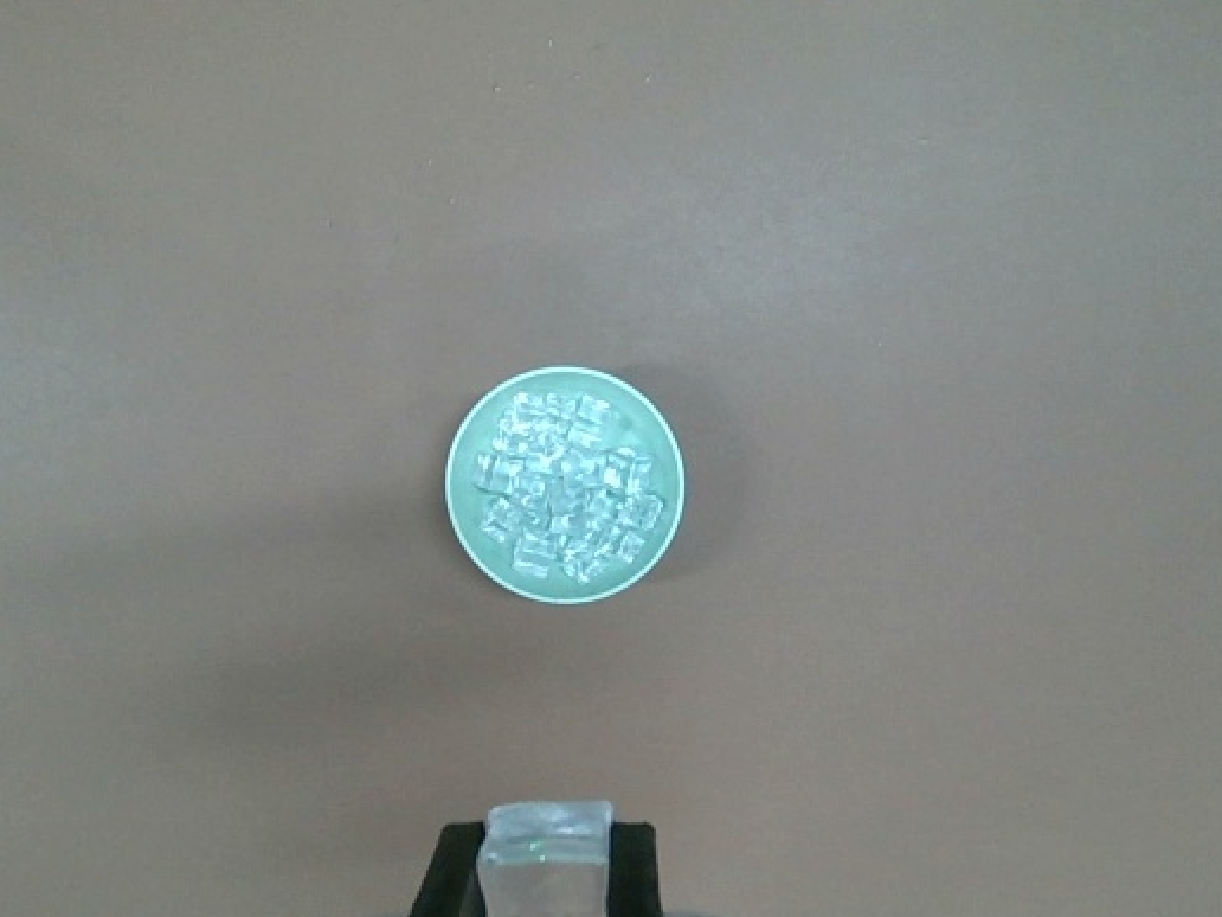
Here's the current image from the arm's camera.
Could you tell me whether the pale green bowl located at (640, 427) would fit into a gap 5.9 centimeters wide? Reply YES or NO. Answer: NO
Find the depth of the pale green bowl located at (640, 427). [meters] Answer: 0.537 meters
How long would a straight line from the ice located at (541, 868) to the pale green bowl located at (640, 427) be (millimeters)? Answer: 410 millimeters
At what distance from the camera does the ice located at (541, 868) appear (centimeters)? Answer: 14.5 centimeters
